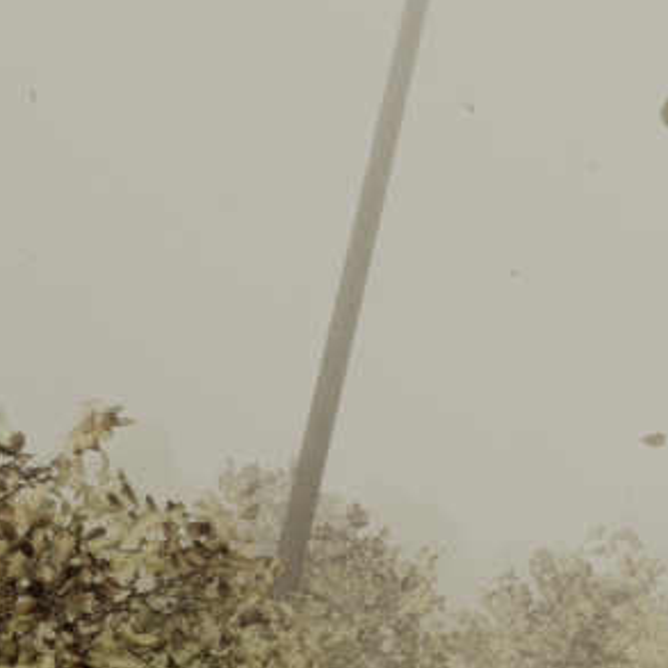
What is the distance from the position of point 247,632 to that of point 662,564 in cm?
2559

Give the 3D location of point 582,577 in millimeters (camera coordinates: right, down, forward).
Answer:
(2389, 2406, 7025)

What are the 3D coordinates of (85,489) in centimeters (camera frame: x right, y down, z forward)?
(-144, 90, 400)

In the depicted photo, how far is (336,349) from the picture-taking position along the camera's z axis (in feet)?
23.9

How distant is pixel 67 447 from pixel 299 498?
145 inches

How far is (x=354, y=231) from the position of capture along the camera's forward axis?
773 cm

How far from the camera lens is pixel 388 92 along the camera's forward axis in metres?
8.21

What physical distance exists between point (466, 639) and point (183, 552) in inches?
185

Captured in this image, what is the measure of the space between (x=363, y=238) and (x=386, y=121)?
1253 millimetres

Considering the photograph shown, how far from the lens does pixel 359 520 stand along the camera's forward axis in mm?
7229

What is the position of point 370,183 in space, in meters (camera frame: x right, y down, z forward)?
(0.31, -1.40, 7.86)

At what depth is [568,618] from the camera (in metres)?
7.22

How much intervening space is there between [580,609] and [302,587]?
2.68m

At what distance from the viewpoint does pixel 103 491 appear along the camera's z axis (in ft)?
13.0

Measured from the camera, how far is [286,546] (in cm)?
663
